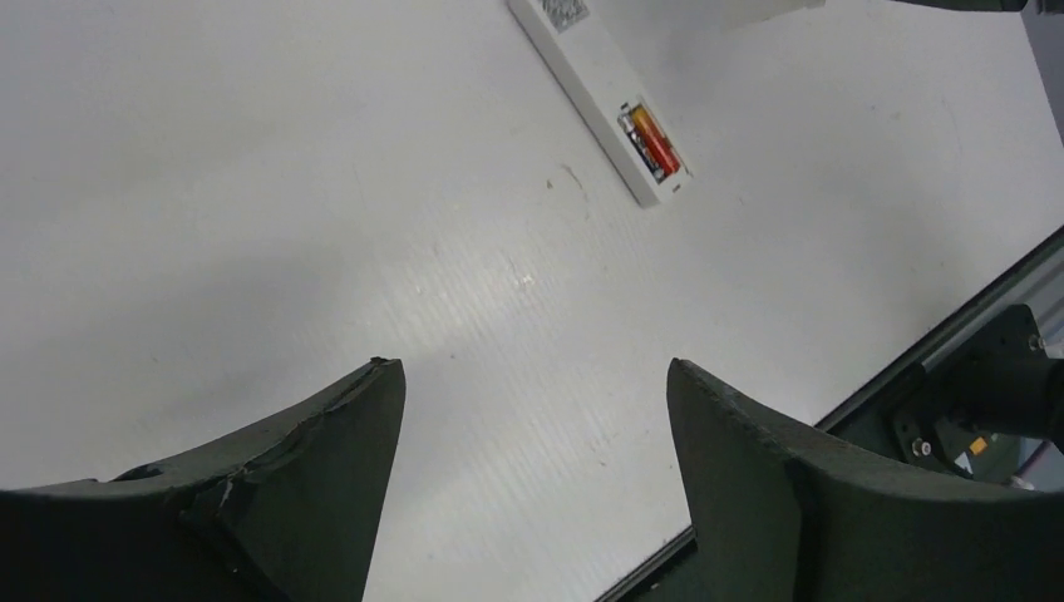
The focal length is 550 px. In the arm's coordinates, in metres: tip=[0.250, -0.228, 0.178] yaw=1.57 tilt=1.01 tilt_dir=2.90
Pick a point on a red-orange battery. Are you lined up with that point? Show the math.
Red-orange battery: at (659, 147)
Where the gripper would land if lowered straight down: (433, 364)
Error right in the image: about 0.128 m
Error up in the image: about 0.130 m
Image right, in the arm's axes = (cos(yaw), sin(yaw)) = (cos(1.57), sin(1.57)) = (0.001, 1.000)
Image up, in the arm's axes = (-sin(yaw), cos(yaw)) = (-1.000, 0.001)
Move = error right * image right + error up * image up = 0.128 * (0.001, 1.000) + 0.130 * (-1.000, 0.001) = (-0.130, 0.128) m
Target = tip + move = (0.250, -0.228) + (-0.130, 0.128) = (0.120, -0.100) m
Length of the move = sqrt((-0.130)^2 + 0.128^2) = 0.182 m
Lined up (within 0.02 m)? 0.182 >= 0.02, so no
